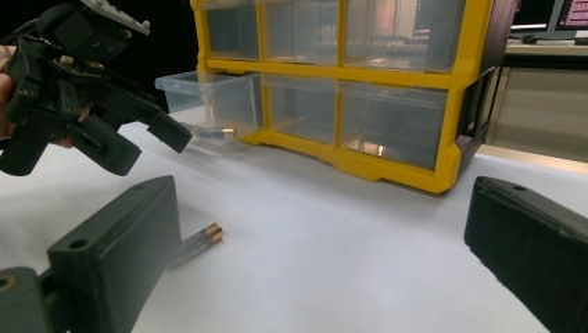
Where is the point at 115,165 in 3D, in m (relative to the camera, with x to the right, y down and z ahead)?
(-0.114, 0.000, 0.193)

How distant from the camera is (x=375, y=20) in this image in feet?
0.978

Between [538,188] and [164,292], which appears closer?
[164,292]

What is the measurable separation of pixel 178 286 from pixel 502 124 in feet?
4.497

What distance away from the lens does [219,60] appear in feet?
1.491

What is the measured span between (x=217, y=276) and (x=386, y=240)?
136 mm

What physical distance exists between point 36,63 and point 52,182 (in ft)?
0.740

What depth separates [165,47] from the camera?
929 millimetres

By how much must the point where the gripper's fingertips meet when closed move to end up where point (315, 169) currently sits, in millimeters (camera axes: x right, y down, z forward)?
(18, -2, 260)

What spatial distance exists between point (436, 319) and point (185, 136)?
25.1 cm

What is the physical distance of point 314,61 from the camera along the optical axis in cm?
35.7

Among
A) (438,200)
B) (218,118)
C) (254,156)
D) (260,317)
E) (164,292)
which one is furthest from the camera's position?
(254,156)

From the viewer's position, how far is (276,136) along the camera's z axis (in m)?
0.421

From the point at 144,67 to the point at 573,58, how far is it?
1406 mm

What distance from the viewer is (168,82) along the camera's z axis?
402 millimetres

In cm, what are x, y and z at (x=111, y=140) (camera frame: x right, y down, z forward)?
(-11.6, -1.6, 19.1)

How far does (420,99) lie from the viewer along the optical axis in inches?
10.94

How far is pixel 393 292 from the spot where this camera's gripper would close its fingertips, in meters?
0.129

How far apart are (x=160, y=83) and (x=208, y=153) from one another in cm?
11.5

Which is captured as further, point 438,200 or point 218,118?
point 218,118

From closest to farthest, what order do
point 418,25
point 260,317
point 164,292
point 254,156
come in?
point 260,317 → point 164,292 → point 418,25 → point 254,156

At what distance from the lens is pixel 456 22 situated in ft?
0.834

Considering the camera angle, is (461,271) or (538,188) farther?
(538,188)

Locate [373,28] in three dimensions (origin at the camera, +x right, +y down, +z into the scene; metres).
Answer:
(0.081, -0.138, 0.301)

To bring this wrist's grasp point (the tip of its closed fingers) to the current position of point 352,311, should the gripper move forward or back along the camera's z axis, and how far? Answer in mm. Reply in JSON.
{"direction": "forward", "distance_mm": 74}

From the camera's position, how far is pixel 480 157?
38.5 cm

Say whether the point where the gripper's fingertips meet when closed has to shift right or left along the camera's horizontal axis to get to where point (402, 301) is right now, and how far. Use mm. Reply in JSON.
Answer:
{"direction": "right", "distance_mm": 61}
